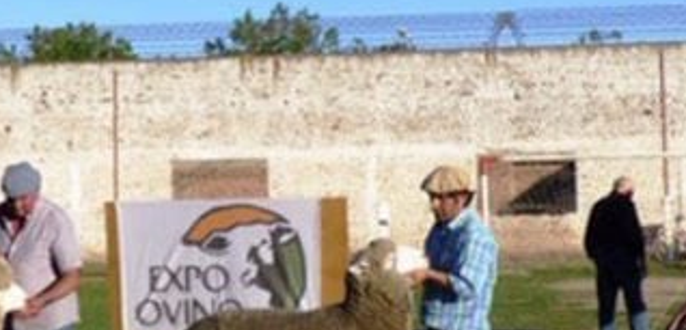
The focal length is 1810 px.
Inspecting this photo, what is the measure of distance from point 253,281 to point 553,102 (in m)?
25.5

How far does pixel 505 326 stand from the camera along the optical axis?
20.3 m

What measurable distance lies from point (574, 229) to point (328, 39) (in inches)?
285

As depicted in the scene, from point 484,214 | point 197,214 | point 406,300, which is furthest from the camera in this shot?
point 484,214

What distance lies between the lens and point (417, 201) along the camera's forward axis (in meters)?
37.5

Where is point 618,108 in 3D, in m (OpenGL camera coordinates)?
(5.62, 1.14, -37.83)

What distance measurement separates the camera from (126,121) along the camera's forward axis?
38.3 meters

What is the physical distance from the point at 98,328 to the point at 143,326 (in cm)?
732

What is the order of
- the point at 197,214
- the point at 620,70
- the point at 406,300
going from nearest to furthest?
the point at 406,300 → the point at 197,214 → the point at 620,70

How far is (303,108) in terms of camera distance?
125ft

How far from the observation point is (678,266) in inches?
1281

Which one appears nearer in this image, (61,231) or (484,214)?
(61,231)

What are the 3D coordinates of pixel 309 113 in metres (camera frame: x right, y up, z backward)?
(-0.71, 1.09, -38.18)

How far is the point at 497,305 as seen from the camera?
23798mm

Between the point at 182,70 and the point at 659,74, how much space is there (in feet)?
32.4

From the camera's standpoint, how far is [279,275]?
13077mm

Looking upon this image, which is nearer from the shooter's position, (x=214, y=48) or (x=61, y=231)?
(x=61, y=231)

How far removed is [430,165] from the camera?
38112 millimetres

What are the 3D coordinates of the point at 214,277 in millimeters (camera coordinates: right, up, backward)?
(-934, -817, -13136)

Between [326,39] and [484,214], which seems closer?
[484,214]

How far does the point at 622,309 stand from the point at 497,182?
1692 cm

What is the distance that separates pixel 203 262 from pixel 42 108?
2612 cm

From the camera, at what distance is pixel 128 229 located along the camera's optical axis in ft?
43.7
